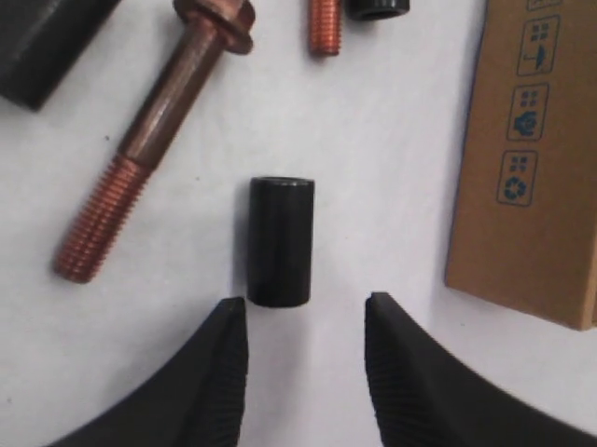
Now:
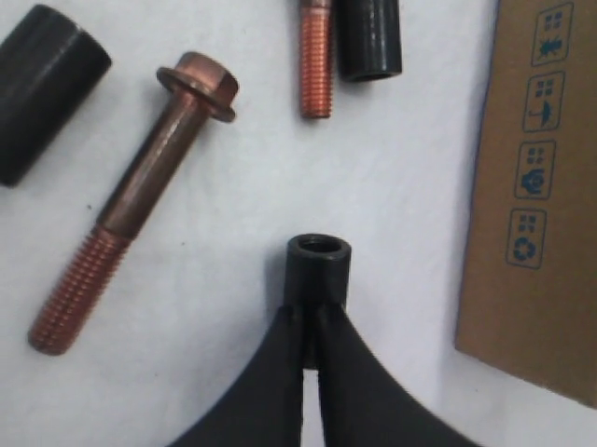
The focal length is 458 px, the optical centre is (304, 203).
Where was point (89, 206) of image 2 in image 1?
[106, 137]
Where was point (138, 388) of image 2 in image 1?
[157, 318]
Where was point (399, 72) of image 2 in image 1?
[407, 9]
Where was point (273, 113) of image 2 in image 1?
[283, 49]
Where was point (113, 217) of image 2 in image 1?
[135, 146]
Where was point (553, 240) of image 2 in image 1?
[544, 178]
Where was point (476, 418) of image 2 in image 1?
[461, 349]
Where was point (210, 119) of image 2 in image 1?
[224, 52]
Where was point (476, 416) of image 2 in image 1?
[461, 348]
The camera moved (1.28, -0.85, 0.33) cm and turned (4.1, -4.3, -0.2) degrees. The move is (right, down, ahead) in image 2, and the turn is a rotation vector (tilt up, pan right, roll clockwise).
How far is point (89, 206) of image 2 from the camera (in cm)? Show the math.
In image 1: (106, 137)
Lens distortion: small
Corrected for the turn = (106, 137) rotated by (-4.1, 4.3, 0.2) degrees = (147, 171)
Shift in x = 147 - 89 = 58 px
Pixels from centre = 147 - 304 = -157 px
Depth = (focal length × move right - pixels from centre × move ahead) / shift = (458 × 1.28 - (-157) × 0.33) / 58 = (586.24 - (-51.81)) / 58 = 638.05 / 58 = 11.0 cm
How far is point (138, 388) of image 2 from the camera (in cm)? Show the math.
In image 1: (157, 318)
Lens distortion: small
Corrected for the turn = (157, 318) rotated by (-4.1, 4.3, 0.2) degrees = (191, 350)
Shift in x = 191 - 138 = 53 px
Pixels from centre = 191 - 304 = -113 px
Depth = (focal length × move right - pixels from centre × move ahead) / shift = (458 × 1.28 - (-113) × 0.33) / 53 = (586.24 - (-37.29)) / 53 = 623.53 / 53 = 11.8 cm
